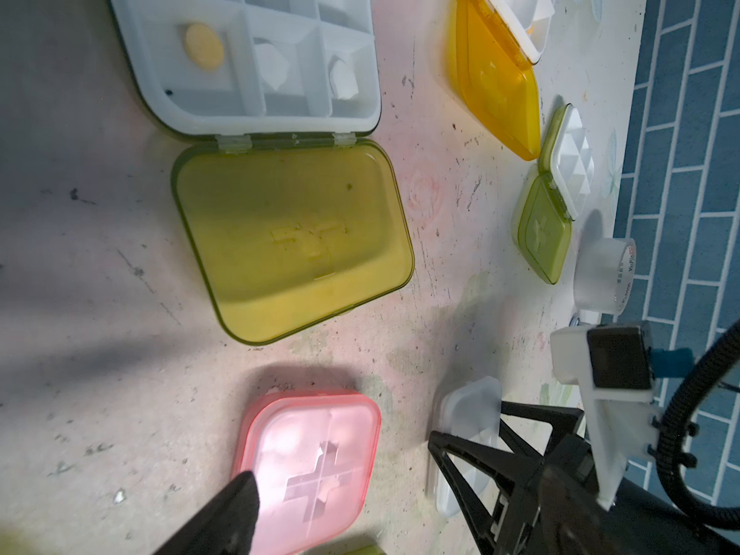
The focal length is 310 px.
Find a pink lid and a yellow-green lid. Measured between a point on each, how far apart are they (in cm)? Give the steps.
Pink lid: at (308, 466), depth ≈ 14.7 cm
Yellow-green lid: at (291, 240), depth ≈ 14.0 cm
Offset in the image plane ≈ 9.9 cm
Depth offset = 14.7 - 14.0 = 0.7 cm
Total distance = sqrt(offset in the image plane^2 + depth offset^2) = sqrt(9.9^2 + 0.7^2) = 9.9 cm
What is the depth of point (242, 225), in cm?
12.5
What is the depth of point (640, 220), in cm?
51.2
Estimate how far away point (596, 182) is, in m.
0.400
